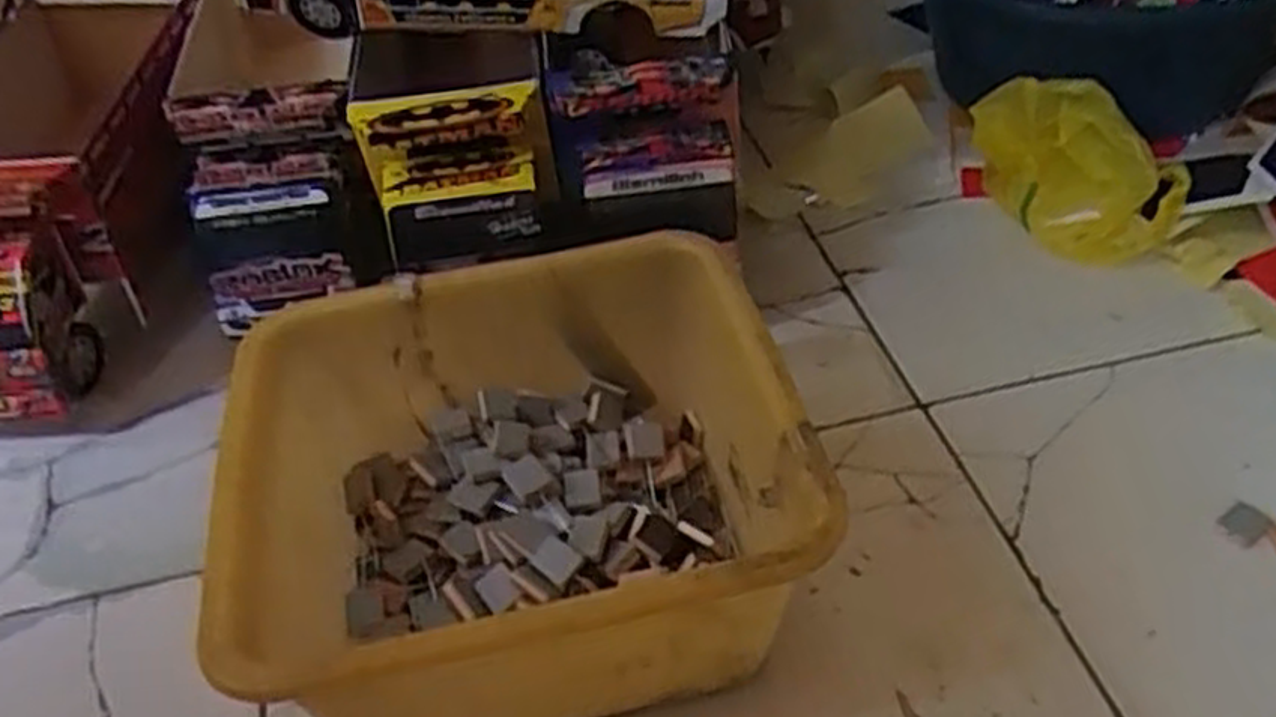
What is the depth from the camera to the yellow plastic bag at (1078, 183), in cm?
82.2
